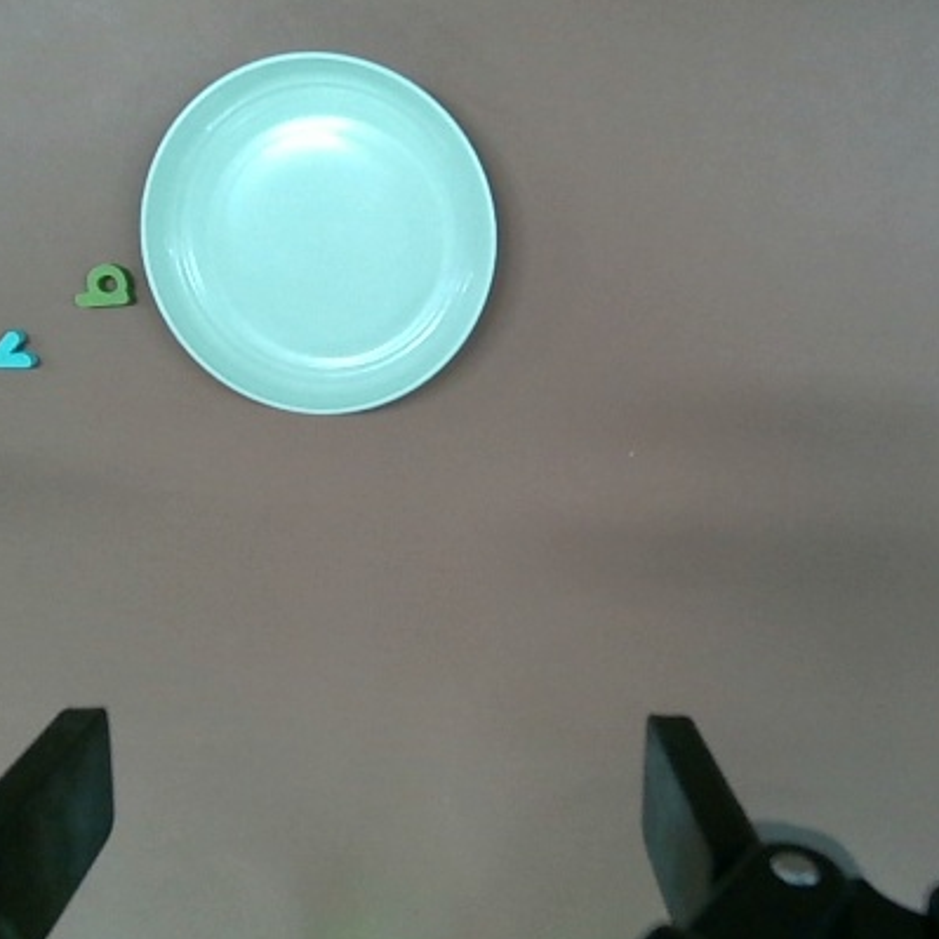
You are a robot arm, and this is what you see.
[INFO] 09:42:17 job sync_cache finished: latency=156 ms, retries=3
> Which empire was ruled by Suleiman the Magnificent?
The Ottoman Empire
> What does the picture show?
A robot gripper's dark fingers are above a brownish-grey surface with a pale turquoise plate and two small pieces, one green and one blue.
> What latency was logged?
The logged latency was 156 ms.
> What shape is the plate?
The plate is round.
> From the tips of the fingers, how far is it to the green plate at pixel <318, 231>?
402 mm, roughly.
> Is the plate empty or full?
Empty
